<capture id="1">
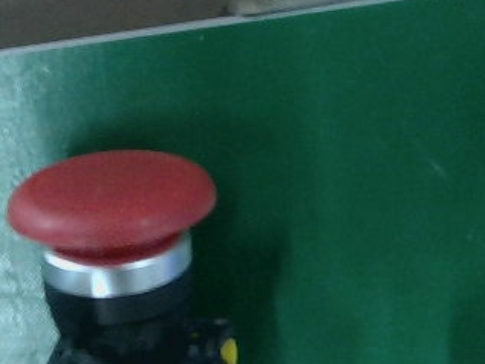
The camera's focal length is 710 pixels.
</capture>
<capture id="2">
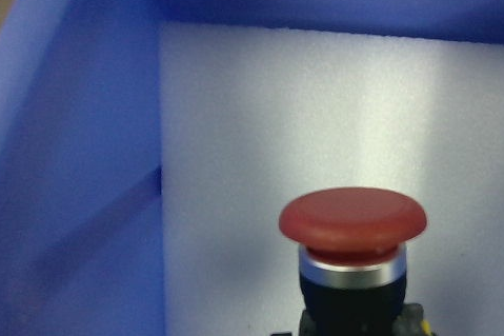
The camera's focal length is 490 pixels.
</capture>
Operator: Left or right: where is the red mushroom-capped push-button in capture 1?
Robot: left
